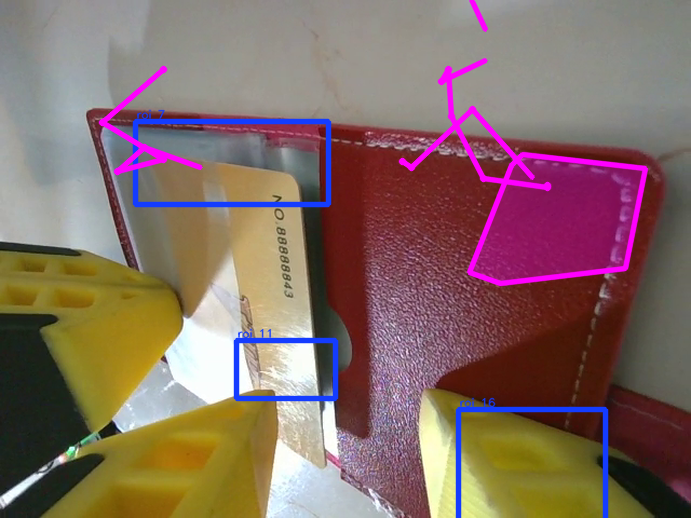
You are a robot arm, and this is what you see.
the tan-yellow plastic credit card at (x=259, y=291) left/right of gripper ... Left
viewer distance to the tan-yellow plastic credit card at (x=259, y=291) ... 0.107 m
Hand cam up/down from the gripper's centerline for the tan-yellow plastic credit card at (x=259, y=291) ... Up
